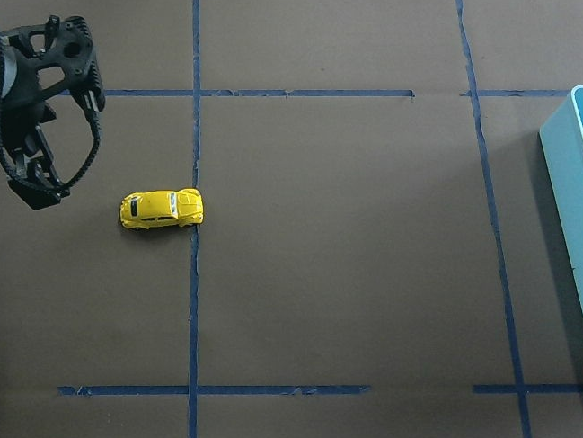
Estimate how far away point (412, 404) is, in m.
0.755
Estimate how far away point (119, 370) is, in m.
0.764
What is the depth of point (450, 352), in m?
0.774
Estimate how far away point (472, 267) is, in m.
0.815
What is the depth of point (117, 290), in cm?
79.9
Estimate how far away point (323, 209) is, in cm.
84.1
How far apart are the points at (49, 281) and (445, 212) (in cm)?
52.6
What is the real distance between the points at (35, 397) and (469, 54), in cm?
76.0
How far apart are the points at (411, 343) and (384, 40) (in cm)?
43.3
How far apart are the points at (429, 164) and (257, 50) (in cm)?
29.4
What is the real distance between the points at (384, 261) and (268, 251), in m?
0.152
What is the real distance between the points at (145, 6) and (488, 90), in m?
0.516
